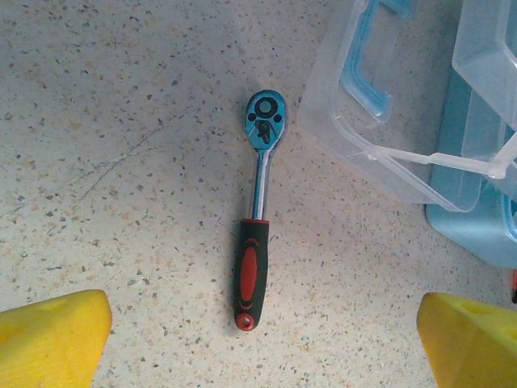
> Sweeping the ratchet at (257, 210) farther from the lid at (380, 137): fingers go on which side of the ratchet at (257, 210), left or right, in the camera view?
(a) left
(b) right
(b)
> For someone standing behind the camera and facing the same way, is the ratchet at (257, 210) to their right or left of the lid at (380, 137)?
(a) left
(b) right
(a)
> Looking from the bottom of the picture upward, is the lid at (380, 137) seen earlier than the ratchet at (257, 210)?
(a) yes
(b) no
(b)
